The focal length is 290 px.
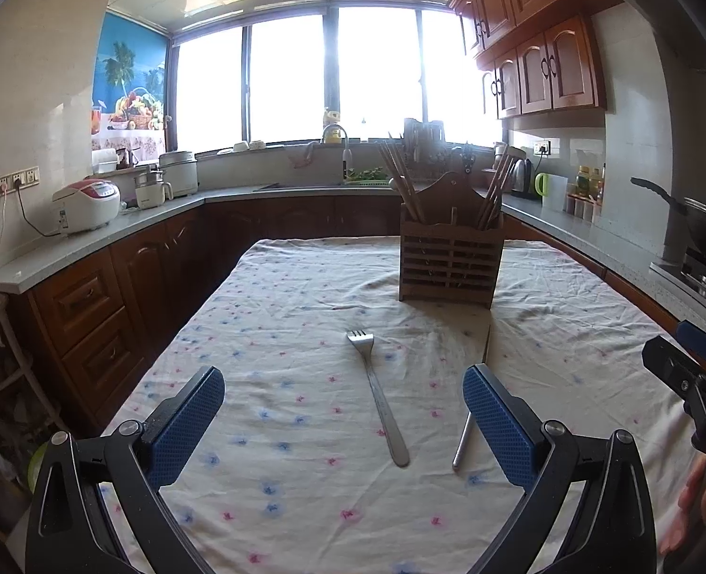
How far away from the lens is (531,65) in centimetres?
93.6

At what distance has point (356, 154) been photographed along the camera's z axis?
1.767 metres

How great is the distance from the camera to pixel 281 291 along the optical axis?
45.4 centimetres

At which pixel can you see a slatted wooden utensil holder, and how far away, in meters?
(450, 261), 0.389 meters

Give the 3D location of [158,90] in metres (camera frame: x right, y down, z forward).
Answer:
(-1.509, -1.547, 1.520)

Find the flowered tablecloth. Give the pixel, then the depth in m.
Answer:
[308,493], 0.164 m

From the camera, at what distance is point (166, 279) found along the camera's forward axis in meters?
1.104

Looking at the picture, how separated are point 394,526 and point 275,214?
56.65 inches

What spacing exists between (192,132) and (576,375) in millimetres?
2625

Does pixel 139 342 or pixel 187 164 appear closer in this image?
pixel 139 342

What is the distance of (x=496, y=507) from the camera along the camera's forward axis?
0.464 ft

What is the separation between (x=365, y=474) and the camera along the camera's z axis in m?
0.180

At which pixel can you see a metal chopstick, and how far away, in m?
[464,439], 0.203 m

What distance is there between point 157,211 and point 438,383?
1.337 metres

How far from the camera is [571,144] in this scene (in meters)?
1.116

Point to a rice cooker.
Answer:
(87,204)

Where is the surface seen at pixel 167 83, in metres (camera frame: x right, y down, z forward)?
(-1.499, -1.676, 1.598)

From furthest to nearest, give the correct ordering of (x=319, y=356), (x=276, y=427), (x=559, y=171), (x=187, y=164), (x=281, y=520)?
(x=187, y=164)
(x=559, y=171)
(x=319, y=356)
(x=276, y=427)
(x=281, y=520)

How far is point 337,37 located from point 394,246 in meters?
1.999

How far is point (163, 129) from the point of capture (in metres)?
1.722

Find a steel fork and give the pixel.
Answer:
(379, 394)

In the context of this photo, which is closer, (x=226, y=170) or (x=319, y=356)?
(x=319, y=356)
